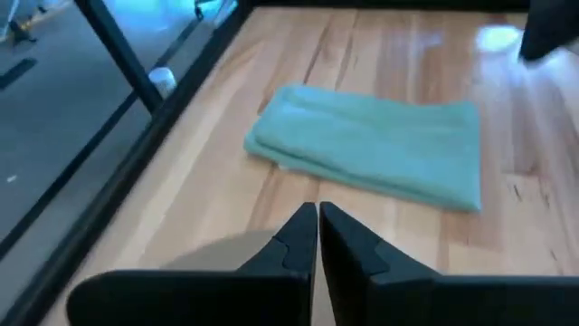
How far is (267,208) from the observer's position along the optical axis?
0.289 metres

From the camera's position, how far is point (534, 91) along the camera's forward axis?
33.6 cm

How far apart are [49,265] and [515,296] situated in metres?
0.353

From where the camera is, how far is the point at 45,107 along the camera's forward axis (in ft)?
6.584

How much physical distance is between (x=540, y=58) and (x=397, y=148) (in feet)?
0.454

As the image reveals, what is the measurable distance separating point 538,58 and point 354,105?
0.185 meters

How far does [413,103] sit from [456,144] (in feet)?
0.239

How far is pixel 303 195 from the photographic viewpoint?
0.963 ft

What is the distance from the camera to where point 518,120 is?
314mm

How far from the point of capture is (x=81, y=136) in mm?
1776

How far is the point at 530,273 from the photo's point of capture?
22.8 cm

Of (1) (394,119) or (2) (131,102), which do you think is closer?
(1) (394,119)

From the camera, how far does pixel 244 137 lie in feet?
1.150

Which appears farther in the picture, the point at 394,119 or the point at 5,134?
the point at 5,134

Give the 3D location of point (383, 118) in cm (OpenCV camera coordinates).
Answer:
(10.6, -5.6, 34.1)

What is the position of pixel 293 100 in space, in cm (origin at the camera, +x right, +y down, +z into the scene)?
(0.2, -8.5, 37.8)

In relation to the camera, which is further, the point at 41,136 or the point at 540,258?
the point at 41,136
